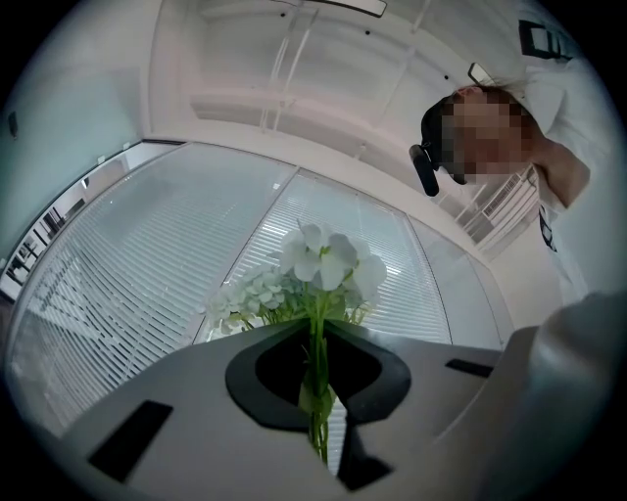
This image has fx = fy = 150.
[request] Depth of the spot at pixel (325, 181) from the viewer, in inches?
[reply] 45.6 in
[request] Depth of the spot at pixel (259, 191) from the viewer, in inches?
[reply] 30.9 in
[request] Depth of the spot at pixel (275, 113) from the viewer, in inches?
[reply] 57.7 in
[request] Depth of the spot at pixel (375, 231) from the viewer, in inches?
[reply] 36.2 in
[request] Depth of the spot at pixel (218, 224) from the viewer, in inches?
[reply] 22.0 in
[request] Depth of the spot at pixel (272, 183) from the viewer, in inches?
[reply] 34.7 in
